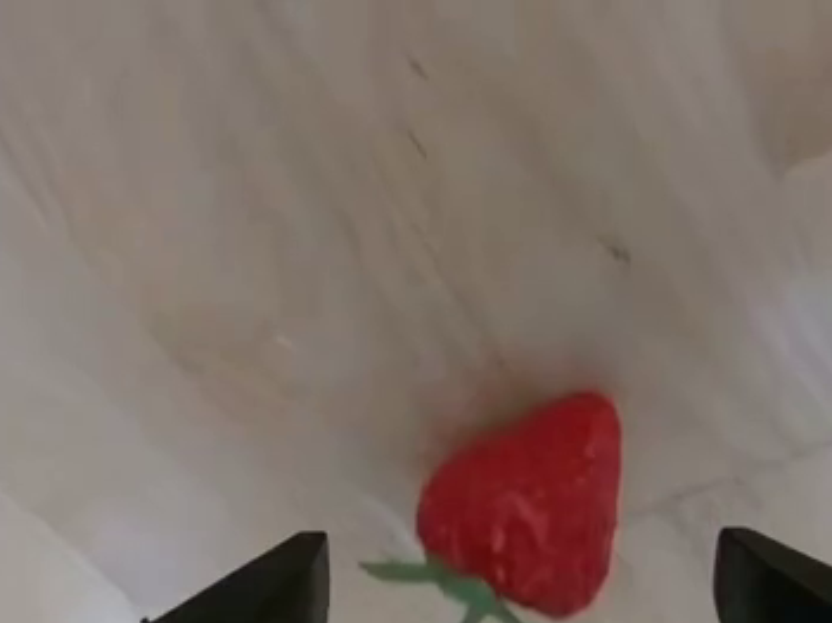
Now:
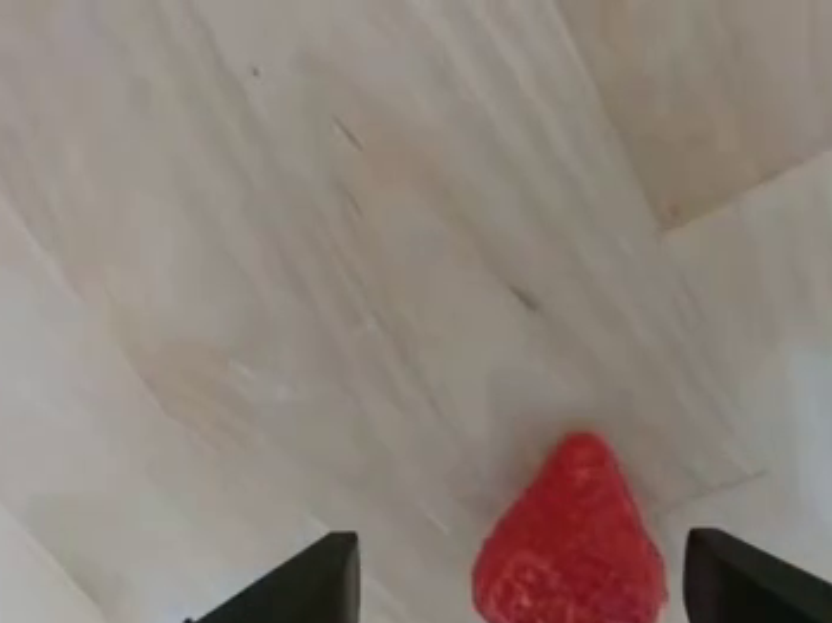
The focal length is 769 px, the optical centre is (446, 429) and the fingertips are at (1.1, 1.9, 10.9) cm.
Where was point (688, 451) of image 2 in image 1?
[780, 409]
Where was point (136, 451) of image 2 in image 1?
[160, 435]
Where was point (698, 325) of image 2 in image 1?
[807, 273]
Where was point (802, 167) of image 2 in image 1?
out of view
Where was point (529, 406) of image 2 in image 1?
[613, 362]
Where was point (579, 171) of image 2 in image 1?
[689, 111]
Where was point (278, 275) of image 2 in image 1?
[328, 235]
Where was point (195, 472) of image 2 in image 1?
[228, 454]
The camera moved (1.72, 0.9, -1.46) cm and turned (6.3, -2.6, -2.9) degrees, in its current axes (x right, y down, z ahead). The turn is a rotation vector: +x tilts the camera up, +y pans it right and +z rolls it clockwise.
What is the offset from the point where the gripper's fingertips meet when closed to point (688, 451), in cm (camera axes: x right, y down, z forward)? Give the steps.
In image 1: (780, 409)
Lens distortion: small
Corrected for the turn = (780, 409) rotated by (-6.3, 2.6, 2.9) degrees = (822, 512)
Shift in x = 822 - 688 = 134 px
Pixels from centre = 822 - 446 = 376 px
Depth = (focal length * move right - pixels from centre * move ahead) / shift = (769 * 1.72 - 376 * (-1.46)) / 134 = (1322.68 - (-548.96)) / 134 = 1871.64 / 134 = 14.0 cm
Right of the camera = (x - centre x) * depth / focal length = (688 - 446) * 14.0 / 769 = 4.4 cm
Down from the camera = (y - centre y) * depth / focal length = (451 - 429) * 14.0 / 769 = 0.4 cm
Offset = (right, down, depth) - fingertips = (4.4, 0.4, 14.0) - (1.1, 1.9, 10.9) = (3.3, -1.5, 3.1) cm
Between the fingers? no
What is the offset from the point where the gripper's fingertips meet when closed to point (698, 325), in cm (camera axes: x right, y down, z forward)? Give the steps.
In image 1: (807, 273)
Lens distortion: small
Corrected for the turn = (807, 273) rotated by (-6.3, 2.6, 2.9) degrees = (850, 376)
Shift in x = 850 - 698 = 152 px
Pixels from centre = 850 - 446 = 404 px
Depth = (focal length * move right - pixels from centre * move ahead) / shift = (769 * 1.72 - 404 * (-1.46)) / 152 = (1322.68 - (-589.84)) / 152 = 1912.52 / 152 = 12.6 cm
Right of the camera = (x - centre x) * depth / focal length = (698 - 446) * 12.6 / 769 = 4.1 cm
Down from the camera = (y - centre y) * depth / focal length = (325 - 429) * 12.6 / 769 = -1.7 cm
Offset = (right, down, depth) - fingertips = (4.1, -1.7, 12.6) - (1.1, 1.9, 10.9) = (3.0, -3.6, 1.7) cm
Between the fingers? no
